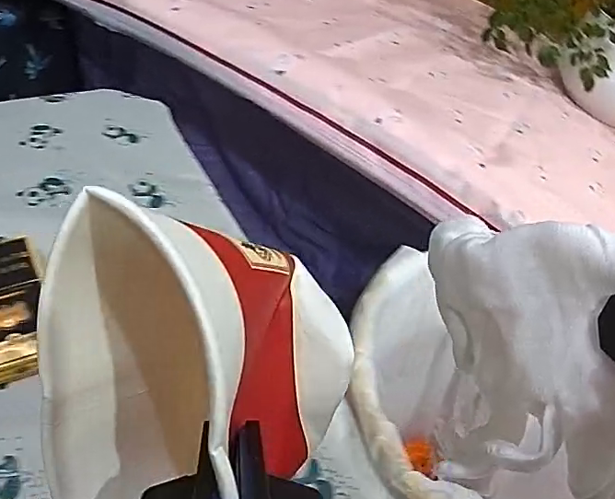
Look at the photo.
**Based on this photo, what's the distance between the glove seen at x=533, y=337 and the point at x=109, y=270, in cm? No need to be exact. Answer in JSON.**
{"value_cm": 11}

